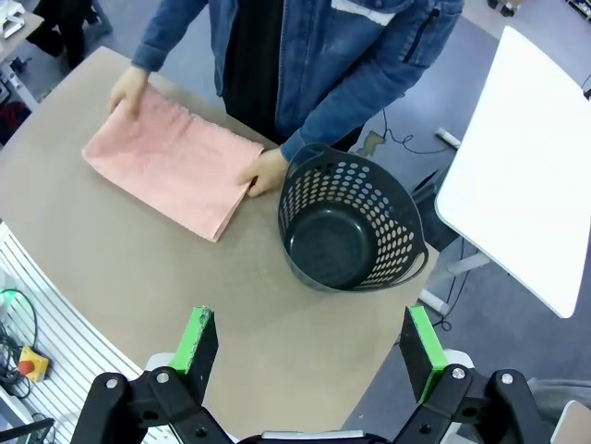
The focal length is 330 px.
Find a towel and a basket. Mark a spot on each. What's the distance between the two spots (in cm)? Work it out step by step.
Towel: at (171, 162), depth ≈ 73.3 cm
Basket: at (351, 223), depth ≈ 74.7 cm
Gap in the image plane ≈ 44.0 cm
Depth gap = 74.7 − 73.3 = 1.4 cm
Total distance = √(gap in the image plane² + depth gap²) = √(44.0² + 1.4²) = 44.0 cm
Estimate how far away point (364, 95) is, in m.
0.555
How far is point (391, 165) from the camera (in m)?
1.881
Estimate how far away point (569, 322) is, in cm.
165.2
